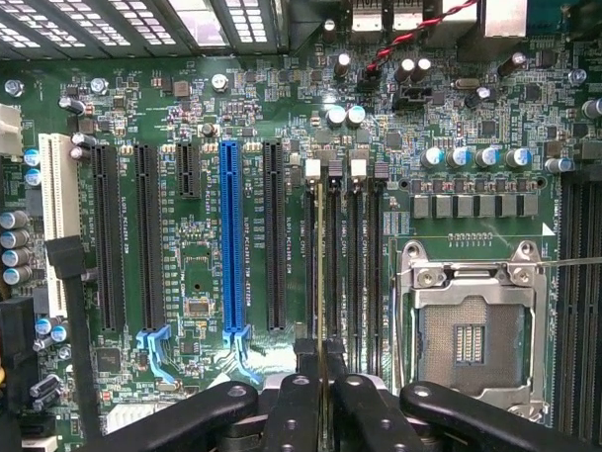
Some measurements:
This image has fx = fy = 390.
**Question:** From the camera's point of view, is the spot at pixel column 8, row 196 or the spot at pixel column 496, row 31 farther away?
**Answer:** The spot at pixel column 8, row 196

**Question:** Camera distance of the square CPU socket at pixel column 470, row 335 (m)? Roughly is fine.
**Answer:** 0.19 metres

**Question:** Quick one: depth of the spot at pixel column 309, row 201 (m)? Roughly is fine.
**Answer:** 0.19 metres

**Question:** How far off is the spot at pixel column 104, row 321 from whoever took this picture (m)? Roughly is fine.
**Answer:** 0.19 metres

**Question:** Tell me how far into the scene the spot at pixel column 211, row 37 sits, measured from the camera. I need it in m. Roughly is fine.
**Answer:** 0.17 metres

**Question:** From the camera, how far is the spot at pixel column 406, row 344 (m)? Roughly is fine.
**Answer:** 0.19 metres

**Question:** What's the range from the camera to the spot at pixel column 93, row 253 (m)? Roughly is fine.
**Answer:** 0.19 metres

